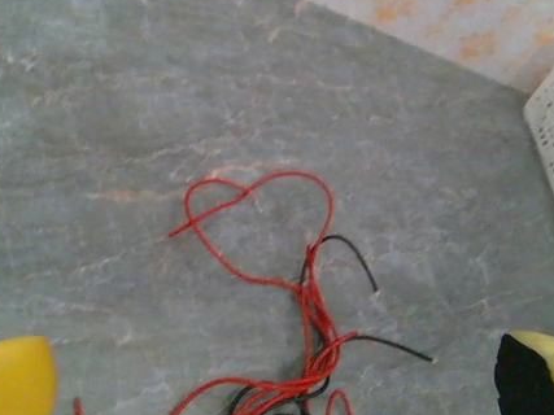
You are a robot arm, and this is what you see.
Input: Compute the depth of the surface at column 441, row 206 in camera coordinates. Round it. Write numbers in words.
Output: twenty-one inches
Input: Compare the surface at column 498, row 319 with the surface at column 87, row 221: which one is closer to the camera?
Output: the surface at column 87, row 221
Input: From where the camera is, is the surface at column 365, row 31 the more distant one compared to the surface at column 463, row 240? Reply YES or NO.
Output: YES
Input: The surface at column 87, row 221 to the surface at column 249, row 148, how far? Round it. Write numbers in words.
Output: six inches
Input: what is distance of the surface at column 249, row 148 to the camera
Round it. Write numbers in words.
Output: seventeen inches
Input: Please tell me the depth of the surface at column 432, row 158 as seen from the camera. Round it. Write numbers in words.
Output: twenty-two inches
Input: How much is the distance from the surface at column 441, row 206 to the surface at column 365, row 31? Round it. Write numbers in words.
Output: nine inches
